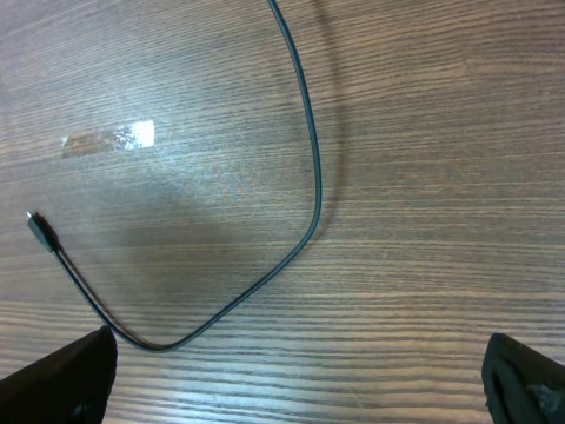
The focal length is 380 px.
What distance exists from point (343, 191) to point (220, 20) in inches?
5.62

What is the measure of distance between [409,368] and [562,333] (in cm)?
8.6

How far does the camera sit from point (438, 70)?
8.40 inches

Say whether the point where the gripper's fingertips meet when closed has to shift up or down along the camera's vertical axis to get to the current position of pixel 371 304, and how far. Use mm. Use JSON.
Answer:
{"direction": "down", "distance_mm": 23}

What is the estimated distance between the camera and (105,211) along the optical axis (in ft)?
0.999

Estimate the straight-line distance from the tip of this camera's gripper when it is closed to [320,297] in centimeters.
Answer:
15.5

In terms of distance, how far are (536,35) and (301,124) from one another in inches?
5.40

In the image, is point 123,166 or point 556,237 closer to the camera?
point 556,237

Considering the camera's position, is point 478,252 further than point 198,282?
No

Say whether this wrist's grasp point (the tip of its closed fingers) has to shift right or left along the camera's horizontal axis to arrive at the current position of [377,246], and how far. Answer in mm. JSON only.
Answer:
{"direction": "right", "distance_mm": 54}

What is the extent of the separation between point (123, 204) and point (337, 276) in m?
0.173

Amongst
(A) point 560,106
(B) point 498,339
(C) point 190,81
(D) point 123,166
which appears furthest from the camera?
(D) point 123,166

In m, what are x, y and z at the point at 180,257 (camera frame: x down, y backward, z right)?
(0.033, -0.283, -0.074)

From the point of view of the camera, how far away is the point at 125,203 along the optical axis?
0.975 feet

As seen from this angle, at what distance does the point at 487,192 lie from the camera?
0.209 m

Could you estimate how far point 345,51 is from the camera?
0.231 meters

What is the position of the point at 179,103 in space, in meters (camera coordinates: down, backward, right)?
(-0.077, -0.274, -0.073)

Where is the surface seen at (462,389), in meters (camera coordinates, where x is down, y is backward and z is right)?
(0.105, -0.220, 0.107)

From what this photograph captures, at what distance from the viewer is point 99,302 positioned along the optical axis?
1.028 feet

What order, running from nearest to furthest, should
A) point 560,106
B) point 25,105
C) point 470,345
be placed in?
point 560,106 → point 470,345 → point 25,105

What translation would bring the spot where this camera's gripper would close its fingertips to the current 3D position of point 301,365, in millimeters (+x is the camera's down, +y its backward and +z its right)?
(68, -160, 9)

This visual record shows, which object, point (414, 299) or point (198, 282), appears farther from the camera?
point (198, 282)

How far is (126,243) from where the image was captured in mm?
299

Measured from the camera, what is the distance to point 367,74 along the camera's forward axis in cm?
22.7

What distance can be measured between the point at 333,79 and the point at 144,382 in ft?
0.871

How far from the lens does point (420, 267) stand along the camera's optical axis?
22.4 centimetres

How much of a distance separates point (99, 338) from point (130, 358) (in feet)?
0.805
